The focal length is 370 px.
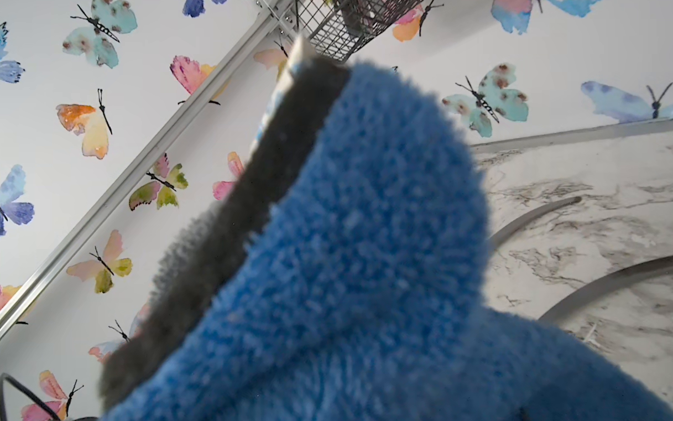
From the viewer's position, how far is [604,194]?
1.452ft

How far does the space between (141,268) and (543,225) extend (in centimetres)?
67.2

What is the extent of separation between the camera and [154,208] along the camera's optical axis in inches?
27.70

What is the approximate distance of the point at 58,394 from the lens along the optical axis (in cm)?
62.5

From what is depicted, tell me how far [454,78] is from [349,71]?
0.643 metres

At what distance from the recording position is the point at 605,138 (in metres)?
0.505

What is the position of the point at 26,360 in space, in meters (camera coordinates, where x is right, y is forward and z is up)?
(-0.595, 0.599, -0.268)

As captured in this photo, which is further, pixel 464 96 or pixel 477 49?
pixel 464 96

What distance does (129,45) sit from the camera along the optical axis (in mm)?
676

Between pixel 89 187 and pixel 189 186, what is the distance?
0.631ft

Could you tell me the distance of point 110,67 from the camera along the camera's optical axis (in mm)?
664

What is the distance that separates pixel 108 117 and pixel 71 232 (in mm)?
221

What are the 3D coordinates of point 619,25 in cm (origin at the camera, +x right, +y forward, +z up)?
(28.2, 45.7, 17.4)

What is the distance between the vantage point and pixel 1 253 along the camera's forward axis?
0.585 meters

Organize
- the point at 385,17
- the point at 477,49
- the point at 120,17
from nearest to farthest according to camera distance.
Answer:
the point at 385,17, the point at 477,49, the point at 120,17

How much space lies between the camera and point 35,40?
1.999 ft

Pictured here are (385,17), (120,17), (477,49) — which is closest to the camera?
(385,17)

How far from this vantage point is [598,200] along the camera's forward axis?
44.1 centimetres

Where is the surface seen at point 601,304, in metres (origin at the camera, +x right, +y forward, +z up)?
(0.221, 0.359, -0.077)

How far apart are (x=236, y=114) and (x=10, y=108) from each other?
419mm

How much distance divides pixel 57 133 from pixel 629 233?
0.836 metres

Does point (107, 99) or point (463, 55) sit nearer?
point (463, 55)
